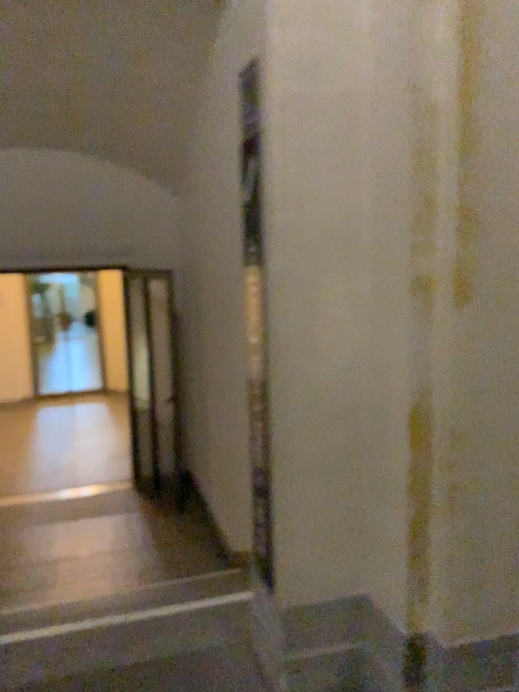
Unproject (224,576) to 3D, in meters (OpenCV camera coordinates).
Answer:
(-0.18, 1.18, 2.98)

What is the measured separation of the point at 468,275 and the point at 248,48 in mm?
982

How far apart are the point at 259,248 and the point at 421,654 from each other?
4.34 feet

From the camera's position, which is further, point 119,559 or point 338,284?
point 119,559

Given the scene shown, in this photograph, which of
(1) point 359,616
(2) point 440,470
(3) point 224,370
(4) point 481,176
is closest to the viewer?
(4) point 481,176

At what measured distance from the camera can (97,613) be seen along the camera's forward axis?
104 inches

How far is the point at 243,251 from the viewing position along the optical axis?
75.3 inches

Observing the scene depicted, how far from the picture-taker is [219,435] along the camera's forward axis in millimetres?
4211

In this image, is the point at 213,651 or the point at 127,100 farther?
the point at 127,100

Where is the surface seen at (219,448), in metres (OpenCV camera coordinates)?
(-0.30, 0.76, 4.23)

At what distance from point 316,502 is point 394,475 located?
0.31 m

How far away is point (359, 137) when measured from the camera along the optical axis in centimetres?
175

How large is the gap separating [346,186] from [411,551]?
1110mm

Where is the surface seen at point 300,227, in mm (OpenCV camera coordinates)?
(119, -351, 1764)

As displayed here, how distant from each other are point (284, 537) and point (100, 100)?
3.90 m

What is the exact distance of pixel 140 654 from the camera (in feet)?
7.38

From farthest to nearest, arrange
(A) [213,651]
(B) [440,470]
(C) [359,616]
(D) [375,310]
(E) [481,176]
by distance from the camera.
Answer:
(A) [213,651], (C) [359,616], (D) [375,310], (B) [440,470], (E) [481,176]

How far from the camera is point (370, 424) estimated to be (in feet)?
6.13

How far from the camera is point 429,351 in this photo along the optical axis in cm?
160

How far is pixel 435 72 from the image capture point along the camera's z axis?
150 cm

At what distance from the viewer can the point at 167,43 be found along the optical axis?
154 inches

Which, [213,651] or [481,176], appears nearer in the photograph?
[481,176]

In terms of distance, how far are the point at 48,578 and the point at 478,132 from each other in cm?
403
